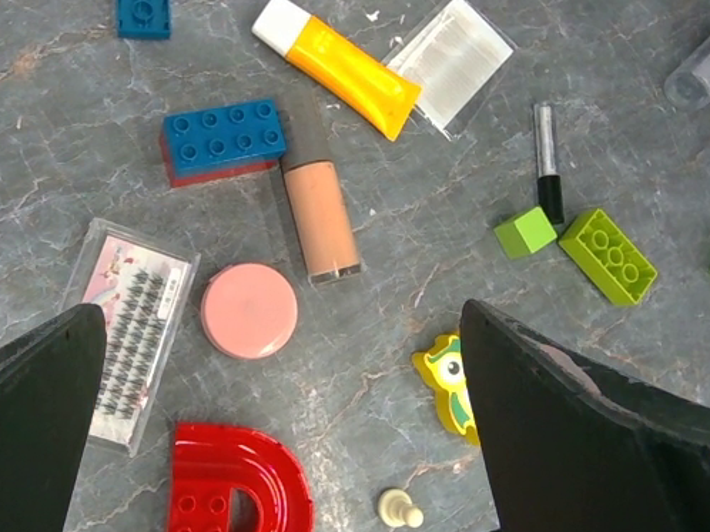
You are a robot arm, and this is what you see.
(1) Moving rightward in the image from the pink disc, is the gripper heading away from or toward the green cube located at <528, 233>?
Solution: toward
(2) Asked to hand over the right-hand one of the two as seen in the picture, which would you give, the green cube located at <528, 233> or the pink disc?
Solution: the green cube
